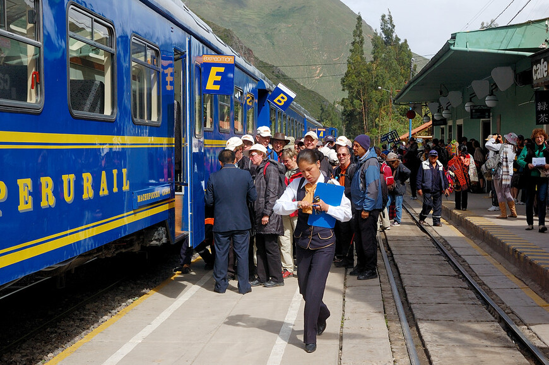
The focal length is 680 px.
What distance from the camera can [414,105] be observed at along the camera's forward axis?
1567 inches

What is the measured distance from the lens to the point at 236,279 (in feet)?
30.6

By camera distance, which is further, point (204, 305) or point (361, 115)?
point (361, 115)

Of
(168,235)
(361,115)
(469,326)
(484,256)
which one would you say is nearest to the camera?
(469,326)

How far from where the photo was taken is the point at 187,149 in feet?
27.1

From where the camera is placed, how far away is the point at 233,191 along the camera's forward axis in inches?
327

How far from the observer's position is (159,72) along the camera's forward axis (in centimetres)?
782

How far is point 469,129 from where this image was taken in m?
27.4

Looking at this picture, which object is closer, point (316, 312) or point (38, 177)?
point (38, 177)

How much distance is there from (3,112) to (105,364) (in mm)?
2304

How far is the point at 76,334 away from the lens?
6.75 metres

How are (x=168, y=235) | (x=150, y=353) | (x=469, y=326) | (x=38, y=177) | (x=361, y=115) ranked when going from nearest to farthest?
(x=38, y=177)
(x=150, y=353)
(x=469, y=326)
(x=168, y=235)
(x=361, y=115)

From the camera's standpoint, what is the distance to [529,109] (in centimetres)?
1828

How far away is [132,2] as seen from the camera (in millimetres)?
6812

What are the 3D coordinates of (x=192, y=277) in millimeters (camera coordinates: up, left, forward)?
(-1326, 1150, 9500)

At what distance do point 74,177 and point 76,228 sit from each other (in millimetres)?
416

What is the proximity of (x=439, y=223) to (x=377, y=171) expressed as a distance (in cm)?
688

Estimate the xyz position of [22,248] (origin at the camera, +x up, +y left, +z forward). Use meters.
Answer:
(-0.45, 1.73, 4.66)

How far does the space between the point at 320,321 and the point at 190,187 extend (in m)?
2.63

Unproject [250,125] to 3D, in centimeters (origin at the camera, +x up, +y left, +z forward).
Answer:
(117, 49, 1410)

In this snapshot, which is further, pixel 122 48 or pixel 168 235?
pixel 168 235

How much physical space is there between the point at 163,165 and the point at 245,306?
6.19ft

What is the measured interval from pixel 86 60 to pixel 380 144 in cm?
5101
